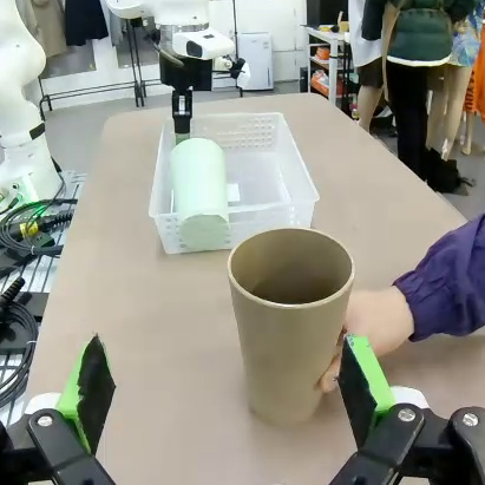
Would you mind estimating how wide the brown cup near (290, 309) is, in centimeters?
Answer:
about 7.4 centimeters
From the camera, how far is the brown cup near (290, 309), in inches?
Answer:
about 9.8 inches
